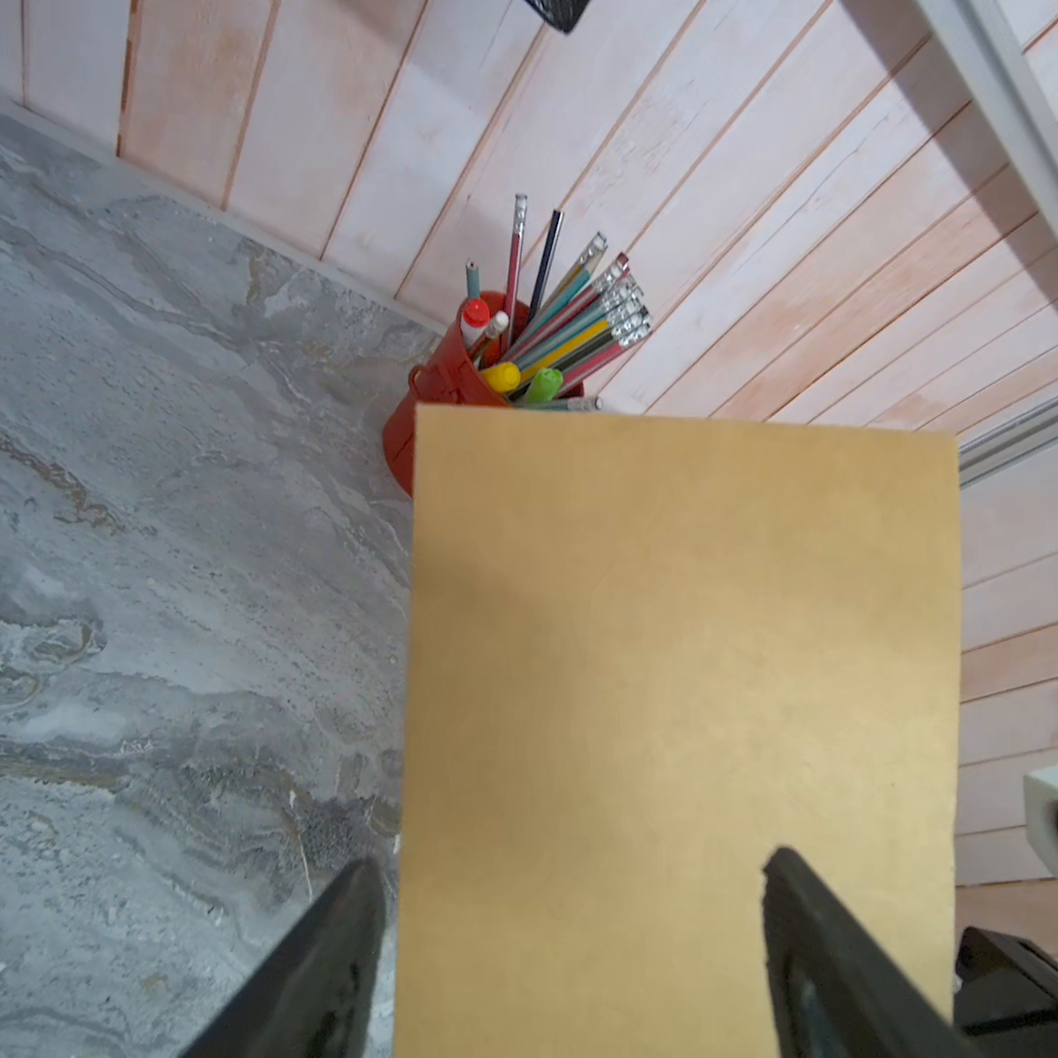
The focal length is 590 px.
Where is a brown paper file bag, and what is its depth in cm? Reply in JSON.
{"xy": [684, 589], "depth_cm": 17.6}
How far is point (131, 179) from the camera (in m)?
0.380
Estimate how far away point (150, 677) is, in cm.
28.1
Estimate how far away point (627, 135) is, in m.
0.433
